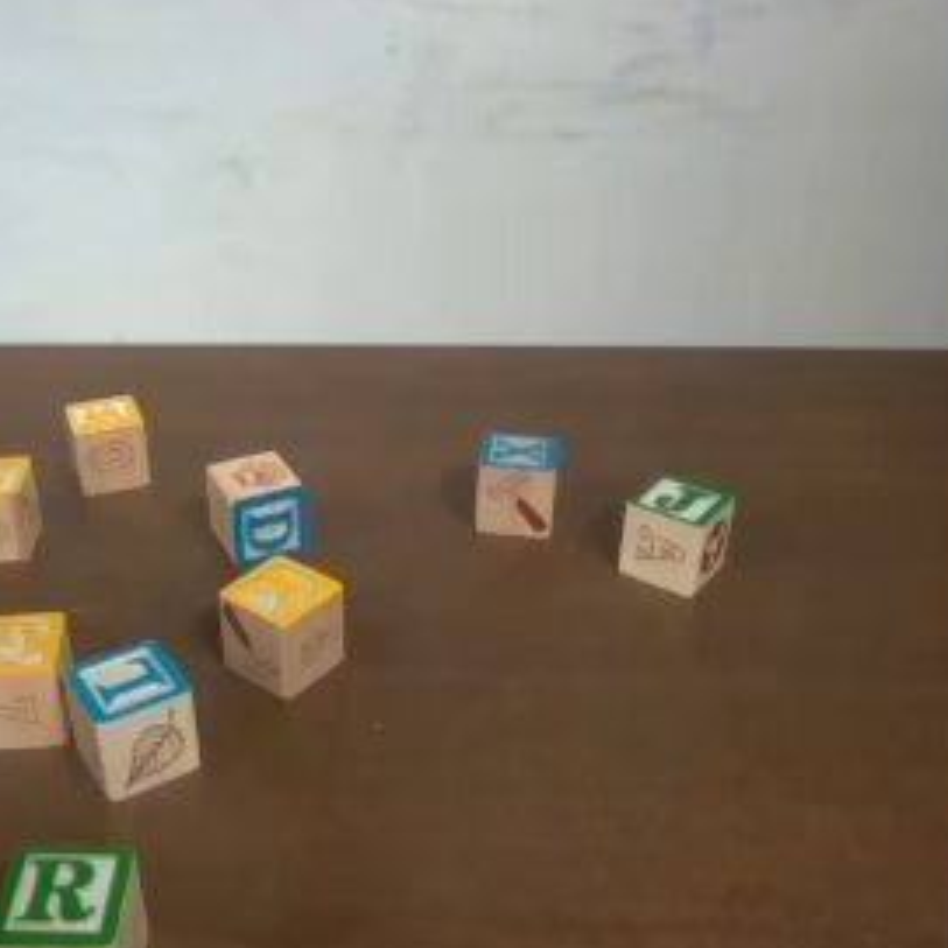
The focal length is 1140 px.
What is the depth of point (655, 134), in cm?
56.9
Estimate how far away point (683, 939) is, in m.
0.290
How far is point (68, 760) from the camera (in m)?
0.352
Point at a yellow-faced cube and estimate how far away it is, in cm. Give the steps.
Pixel: (278, 603)
Endpoints: (283, 557), (283, 694)
Apparent size = 694 - 557 = 137 px
Real size ≈ 4.5 cm
Depth = focal length * real size / apparent size = 1140 * 4.5 / 137 = 37.4 cm
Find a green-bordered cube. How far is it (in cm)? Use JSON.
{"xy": [68, 935], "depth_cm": 25.9}
